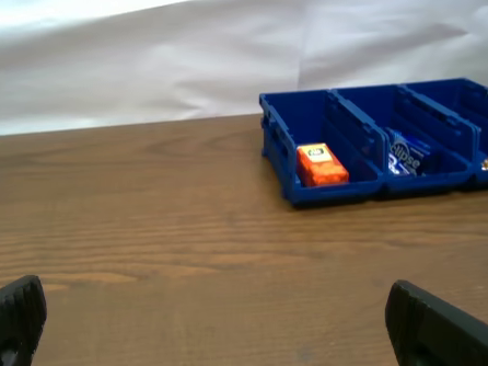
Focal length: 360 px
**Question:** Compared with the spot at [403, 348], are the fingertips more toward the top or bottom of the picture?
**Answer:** The fingertips are closer to the top edge than the spot at [403, 348].

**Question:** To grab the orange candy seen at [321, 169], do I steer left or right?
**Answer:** In this image, the orange candy seen at [321, 169] sits on the gripper's right.

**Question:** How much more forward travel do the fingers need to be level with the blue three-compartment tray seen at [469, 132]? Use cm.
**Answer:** Projected onto the approach axis, the distance from the fingertips to the blue three-compartment tray seen at [469, 132] comes to 29.5 centimeters.

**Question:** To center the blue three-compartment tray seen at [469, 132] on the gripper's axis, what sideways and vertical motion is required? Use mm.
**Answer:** To center the blue three-compartment tray seen at [469, 132] on the tool axis, the gripper moves 256 millimeters right and 56 millimeters down.

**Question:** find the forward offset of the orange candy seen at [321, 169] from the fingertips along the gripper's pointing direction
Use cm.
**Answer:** In the pointing direction, the distance still to close between the jaws and the orange candy seen at [321, 169] is 28.1 centimeters.

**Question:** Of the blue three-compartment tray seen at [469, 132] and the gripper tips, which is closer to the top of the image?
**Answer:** The blue three-compartment tray seen at [469, 132] is nearer the top of the image than the gripper tips.

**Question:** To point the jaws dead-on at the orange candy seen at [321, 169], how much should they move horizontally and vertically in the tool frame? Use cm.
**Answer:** The sideways and vertical offset from the gripper's axis to the orange candy seen at [321, 169] is 10.4 centimeters right and 9.7 centimeters down.

